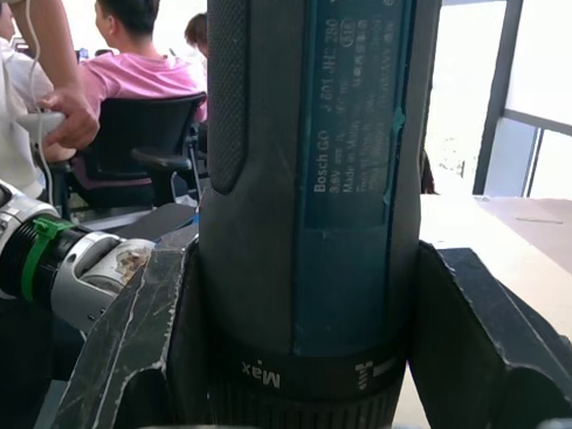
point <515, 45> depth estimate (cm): 130.5
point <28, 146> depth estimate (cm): 71.5
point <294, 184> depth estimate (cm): 6.5
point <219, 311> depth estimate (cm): 7.8
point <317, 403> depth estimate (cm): 7.7
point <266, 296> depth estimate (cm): 7.2
